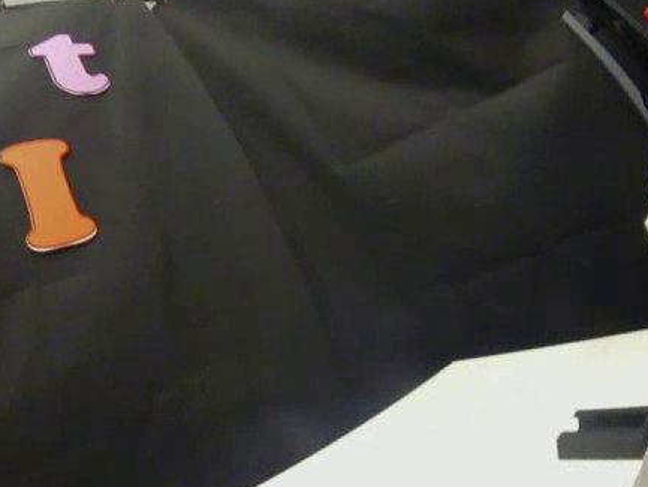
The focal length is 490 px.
Is the black cloth wall located at [80, 402] in front of the white cabinet-like desk located at [469, 462], as seen from the camera? Answer: No
Checking: how far is the spot at pixel [160, 237] from my camera right now in meters? Just the number. Answer: 1.20
How far is the white cabinet-like desk located at [469, 462] from the spot at pixel [361, 369] in meters? Just the number. Answer: 0.85
What's the depth of the spot at pixel [174, 234] in this frame in meters? Just the number. Answer: 1.22
Which is nearer to us in this shot, the spot at pixel [217, 264] or the spot at pixel [89, 376]? Answer: spot at pixel [89, 376]
